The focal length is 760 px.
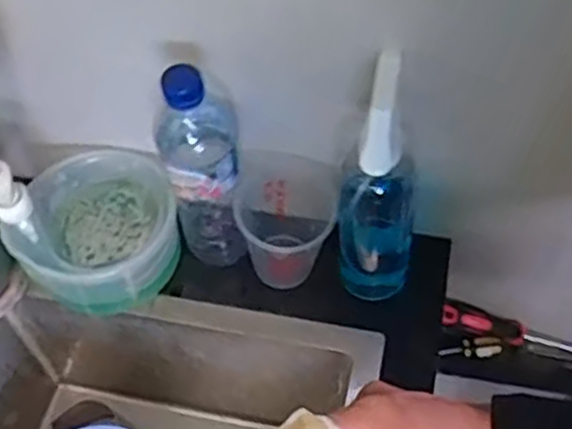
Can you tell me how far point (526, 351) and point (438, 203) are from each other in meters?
0.250

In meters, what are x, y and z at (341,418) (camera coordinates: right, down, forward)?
(0.034, 0.126, 0.471)

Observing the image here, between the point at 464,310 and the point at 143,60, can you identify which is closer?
the point at 143,60

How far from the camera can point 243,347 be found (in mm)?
715

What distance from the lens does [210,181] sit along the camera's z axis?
61.1cm

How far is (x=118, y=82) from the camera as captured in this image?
2.216 feet

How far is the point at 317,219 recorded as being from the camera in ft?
2.491

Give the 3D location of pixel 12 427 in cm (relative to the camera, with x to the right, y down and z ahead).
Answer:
(-28.6, 22.3, 80.2)

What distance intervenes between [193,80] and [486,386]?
55.4cm

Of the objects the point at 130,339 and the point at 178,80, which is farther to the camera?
the point at 130,339

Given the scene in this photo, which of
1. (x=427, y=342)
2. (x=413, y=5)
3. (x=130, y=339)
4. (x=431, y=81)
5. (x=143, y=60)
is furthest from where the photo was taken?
(x=427, y=342)

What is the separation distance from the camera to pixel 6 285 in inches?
28.14

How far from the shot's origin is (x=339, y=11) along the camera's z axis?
526mm

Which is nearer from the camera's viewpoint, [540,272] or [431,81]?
[431,81]

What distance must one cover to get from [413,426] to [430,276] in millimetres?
334

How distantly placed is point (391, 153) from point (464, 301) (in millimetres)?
345

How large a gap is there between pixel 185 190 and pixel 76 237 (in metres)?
0.143

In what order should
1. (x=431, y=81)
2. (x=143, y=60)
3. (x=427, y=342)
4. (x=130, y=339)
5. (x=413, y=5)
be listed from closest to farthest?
(x=413, y=5) → (x=431, y=81) → (x=143, y=60) → (x=130, y=339) → (x=427, y=342)

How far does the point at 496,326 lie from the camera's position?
2.719 ft

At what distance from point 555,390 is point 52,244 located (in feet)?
1.924

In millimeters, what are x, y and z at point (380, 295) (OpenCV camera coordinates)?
(88, 75, 706)

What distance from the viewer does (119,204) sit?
0.722 m

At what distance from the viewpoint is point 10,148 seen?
768mm
